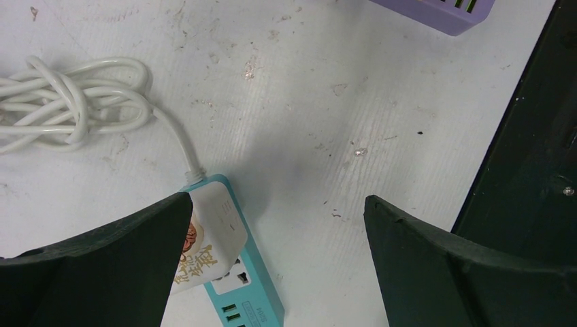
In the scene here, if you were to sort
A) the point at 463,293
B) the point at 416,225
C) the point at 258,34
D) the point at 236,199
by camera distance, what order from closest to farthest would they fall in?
the point at 463,293 → the point at 416,225 → the point at 258,34 → the point at 236,199

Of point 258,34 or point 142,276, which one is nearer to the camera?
point 142,276

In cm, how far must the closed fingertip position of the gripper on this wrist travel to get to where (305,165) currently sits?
12.4

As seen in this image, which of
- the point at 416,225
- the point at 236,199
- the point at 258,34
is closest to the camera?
the point at 416,225

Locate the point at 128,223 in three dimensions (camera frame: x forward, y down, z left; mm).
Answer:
(101, 19, 55)

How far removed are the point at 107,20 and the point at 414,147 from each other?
0.292 meters

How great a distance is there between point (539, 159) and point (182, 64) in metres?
0.330

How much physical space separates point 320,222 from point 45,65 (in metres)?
0.256

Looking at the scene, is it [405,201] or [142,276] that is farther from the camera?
[405,201]

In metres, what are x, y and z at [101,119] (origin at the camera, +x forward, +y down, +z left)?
(0.267, -0.043, 0.169)

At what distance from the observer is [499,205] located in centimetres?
27.0

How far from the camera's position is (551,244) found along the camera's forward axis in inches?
10.76

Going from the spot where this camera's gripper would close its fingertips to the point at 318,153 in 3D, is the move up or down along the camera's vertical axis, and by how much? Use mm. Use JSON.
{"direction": "up", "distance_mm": 29}

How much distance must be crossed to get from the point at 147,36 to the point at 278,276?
0.820 ft

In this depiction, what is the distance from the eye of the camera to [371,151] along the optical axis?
0.874 ft

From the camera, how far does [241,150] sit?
269 millimetres

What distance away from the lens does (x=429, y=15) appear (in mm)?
230

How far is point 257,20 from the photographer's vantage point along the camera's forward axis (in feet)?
0.822

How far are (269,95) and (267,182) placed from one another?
7.9 centimetres

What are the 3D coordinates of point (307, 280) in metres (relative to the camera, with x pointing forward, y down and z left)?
(0.288, 0.111, -0.020)

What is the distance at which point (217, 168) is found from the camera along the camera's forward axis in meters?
0.272

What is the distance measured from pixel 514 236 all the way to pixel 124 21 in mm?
404

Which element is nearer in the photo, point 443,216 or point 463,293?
point 463,293

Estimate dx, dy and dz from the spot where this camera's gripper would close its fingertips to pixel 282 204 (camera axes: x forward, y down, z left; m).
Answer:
(0.126, 0.017, -0.001)

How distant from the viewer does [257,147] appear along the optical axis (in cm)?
26.8

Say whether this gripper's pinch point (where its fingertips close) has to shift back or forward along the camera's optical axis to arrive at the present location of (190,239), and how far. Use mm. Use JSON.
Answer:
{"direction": "forward", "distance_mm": 36}

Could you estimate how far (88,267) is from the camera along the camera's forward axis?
0.242ft
